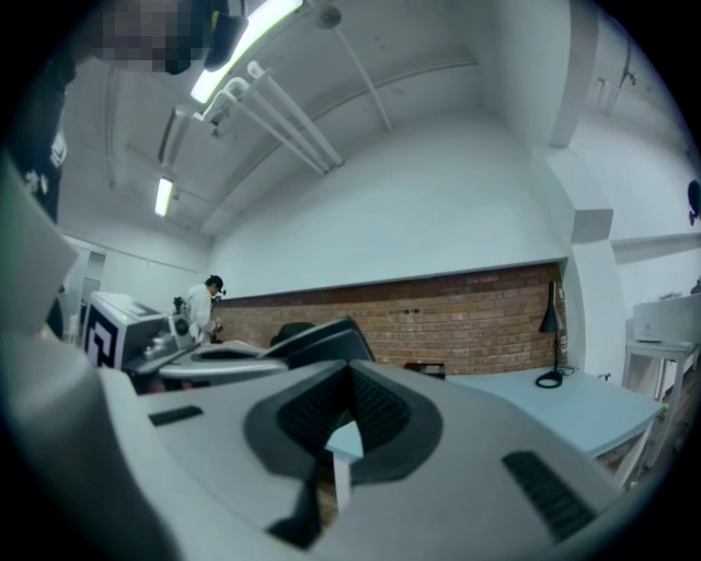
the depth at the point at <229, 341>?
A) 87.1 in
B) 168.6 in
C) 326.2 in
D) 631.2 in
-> A
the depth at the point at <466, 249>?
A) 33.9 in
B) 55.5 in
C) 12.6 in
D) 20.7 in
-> A
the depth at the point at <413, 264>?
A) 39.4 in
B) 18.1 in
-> A
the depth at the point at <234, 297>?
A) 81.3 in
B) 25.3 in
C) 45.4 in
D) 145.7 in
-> A
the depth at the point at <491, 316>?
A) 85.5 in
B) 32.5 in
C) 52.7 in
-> B
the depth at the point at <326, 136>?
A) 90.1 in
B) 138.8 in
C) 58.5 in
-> C
